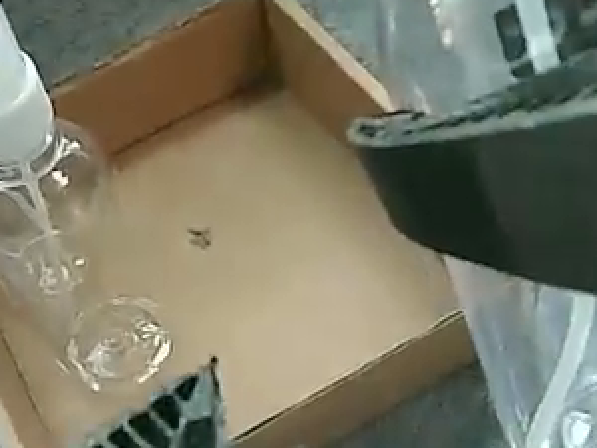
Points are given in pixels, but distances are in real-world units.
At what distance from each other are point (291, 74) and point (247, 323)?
0.111 metres

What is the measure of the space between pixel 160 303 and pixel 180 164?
6.5 cm

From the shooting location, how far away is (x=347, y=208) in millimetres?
327

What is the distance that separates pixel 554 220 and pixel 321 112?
0.250m

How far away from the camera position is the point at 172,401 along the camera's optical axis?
12.4cm

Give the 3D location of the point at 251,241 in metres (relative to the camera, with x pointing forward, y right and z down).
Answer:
(0.322, -0.017, 0.006)

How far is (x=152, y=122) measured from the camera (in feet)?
1.174

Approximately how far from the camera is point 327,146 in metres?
0.346

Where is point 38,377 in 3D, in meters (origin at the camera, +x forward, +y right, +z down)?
(0.300, -0.089, 0.052)

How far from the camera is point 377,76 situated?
1.205 ft

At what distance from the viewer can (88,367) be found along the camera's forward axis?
0.974 feet

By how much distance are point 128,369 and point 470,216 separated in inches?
7.88

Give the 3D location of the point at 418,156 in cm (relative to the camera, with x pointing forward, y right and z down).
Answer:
(12.0, 1.6, -0.9)

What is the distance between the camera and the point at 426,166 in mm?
119

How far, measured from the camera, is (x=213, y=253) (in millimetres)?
321

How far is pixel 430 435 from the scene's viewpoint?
0.887ft

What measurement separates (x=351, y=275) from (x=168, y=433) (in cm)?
19.4

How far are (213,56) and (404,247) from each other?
112 millimetres
